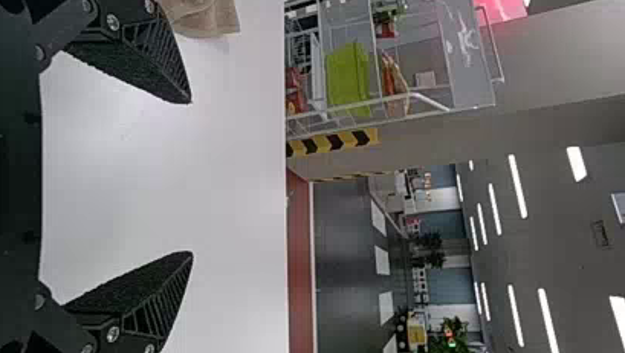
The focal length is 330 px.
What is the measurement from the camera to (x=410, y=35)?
235.0 centimetres

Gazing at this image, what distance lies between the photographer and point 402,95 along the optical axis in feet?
4.937

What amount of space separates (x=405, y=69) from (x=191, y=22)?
215.9 centimetres

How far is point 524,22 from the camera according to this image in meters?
2.118

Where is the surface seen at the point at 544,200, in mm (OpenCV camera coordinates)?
(3388, 358, 4726)

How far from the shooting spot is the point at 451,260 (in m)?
12.086

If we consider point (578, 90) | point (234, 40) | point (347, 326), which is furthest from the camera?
point (347, 326)

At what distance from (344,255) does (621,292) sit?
109.43 inches

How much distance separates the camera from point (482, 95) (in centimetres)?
164.8

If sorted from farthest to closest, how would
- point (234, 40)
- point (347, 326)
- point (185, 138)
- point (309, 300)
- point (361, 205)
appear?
point (361, 205)
point (347, 326)
point (309, 300)
point (234, 40)
point (185, 138)

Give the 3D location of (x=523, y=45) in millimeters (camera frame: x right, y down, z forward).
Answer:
(1350, -841, 2073)

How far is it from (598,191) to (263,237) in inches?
156.02

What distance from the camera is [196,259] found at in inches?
14.64

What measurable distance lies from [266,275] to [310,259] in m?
2.619

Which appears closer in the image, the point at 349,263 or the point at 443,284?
the point at 349,263

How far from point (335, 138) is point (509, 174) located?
597.0 cm

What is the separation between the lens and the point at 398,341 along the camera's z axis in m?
8.040

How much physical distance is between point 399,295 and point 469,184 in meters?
4.176

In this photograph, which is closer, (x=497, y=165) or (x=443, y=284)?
(x=497, y=165)

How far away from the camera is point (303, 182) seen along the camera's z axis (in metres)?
3.147

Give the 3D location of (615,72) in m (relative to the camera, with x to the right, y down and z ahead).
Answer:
(1.734, -0.595, 1.848)

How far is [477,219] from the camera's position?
34.178 feet
